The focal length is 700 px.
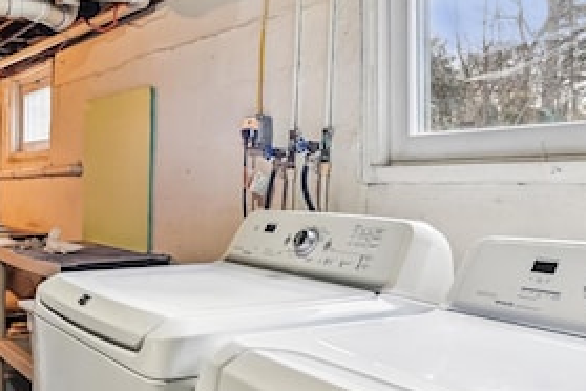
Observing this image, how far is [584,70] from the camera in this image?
1.69 metres

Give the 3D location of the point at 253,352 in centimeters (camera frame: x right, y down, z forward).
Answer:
(-6, 23, 106)

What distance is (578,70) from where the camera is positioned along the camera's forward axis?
5.58 feet

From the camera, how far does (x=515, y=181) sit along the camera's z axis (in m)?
1.73

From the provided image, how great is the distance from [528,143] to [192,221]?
1.40 m

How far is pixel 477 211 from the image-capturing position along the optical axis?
5.93 ft

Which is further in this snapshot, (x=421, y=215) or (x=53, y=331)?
(x=421, y=215)

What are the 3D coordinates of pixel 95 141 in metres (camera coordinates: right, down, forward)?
(-1.01, -0.27, 3.45)

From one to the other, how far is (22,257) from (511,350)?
2.20m

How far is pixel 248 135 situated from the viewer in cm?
234

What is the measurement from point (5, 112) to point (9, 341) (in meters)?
2.42

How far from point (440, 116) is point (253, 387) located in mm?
1206

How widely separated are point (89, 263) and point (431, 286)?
1.41 m

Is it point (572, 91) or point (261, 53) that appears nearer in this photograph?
point (572, 91)

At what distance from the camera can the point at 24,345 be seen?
2993 millimetres

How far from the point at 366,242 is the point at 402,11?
0.72 m

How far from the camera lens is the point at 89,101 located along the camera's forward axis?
3.53m

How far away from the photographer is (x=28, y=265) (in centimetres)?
272

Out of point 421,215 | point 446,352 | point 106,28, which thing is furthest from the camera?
point 106,28

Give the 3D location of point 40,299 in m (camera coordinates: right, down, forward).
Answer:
(-0.60, 0.25, 1.58)

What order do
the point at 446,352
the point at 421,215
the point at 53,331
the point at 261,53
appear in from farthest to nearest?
the point at 261,53 → the point at 421,215 → the point at 53,331 → the point at 446,352

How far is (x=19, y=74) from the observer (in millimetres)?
4622

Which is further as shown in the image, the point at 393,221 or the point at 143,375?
the point at 393,221
